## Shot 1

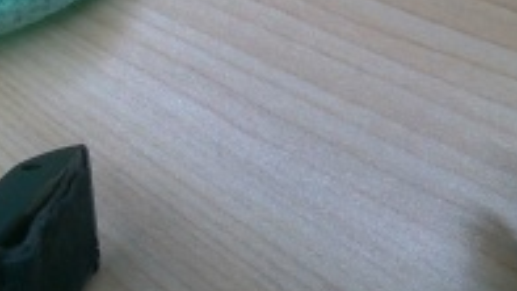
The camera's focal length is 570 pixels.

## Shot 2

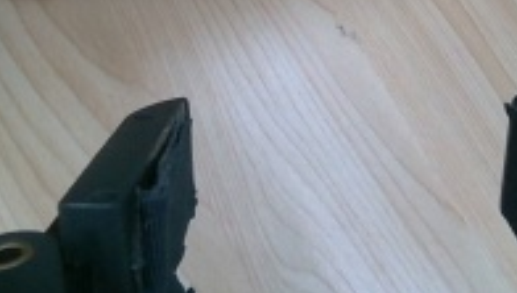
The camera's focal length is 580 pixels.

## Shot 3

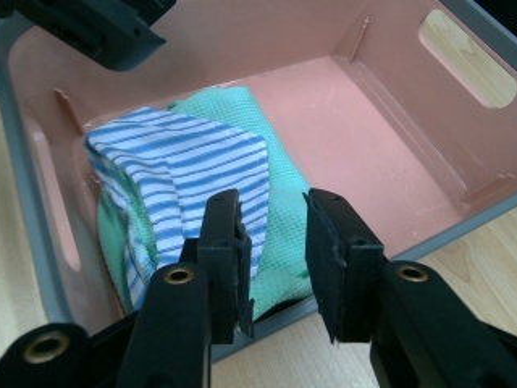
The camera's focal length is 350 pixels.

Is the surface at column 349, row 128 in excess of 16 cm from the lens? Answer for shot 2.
yes
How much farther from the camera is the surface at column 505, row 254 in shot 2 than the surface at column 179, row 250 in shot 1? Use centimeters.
14.0
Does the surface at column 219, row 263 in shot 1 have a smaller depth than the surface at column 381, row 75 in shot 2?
yes
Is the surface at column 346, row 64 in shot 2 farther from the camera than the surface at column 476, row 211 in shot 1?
yes
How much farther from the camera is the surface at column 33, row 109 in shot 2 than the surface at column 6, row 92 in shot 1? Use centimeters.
11.0
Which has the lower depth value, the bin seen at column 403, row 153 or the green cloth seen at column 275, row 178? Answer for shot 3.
green cloth
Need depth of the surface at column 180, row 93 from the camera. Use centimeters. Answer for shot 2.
24.7
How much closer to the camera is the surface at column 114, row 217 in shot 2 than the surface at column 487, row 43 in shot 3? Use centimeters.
15.3
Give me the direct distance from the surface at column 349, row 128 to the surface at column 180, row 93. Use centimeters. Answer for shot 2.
7.6
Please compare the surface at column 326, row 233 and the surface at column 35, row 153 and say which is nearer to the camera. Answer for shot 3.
surface at column 326, row 233
